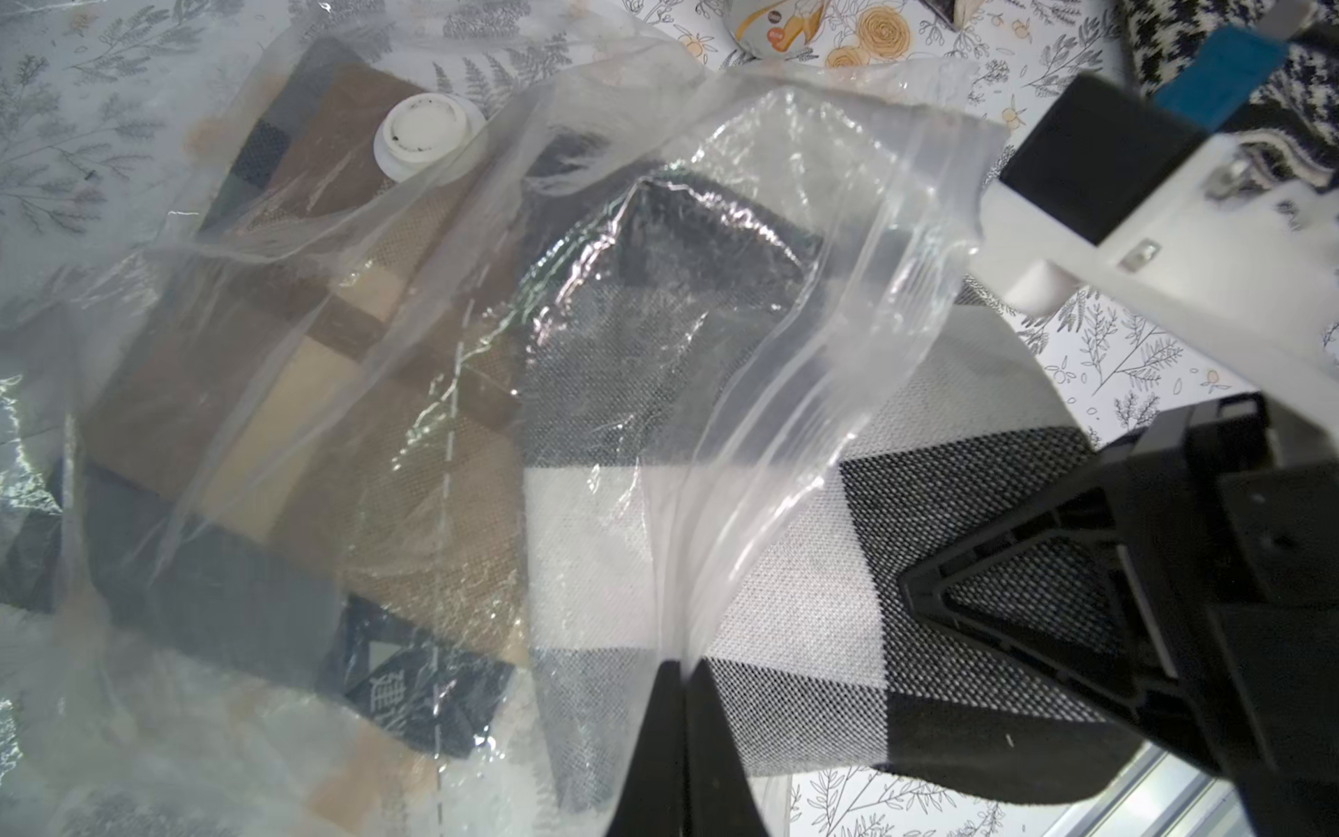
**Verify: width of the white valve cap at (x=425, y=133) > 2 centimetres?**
Yes

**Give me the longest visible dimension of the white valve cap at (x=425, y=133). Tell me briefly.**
I'd say 6.6 centimetres.

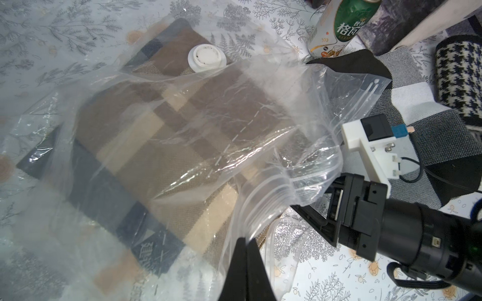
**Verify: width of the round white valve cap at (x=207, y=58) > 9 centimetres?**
No

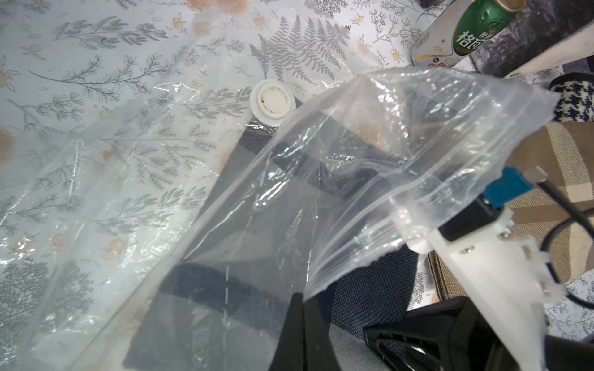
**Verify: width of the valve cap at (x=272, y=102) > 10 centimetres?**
No

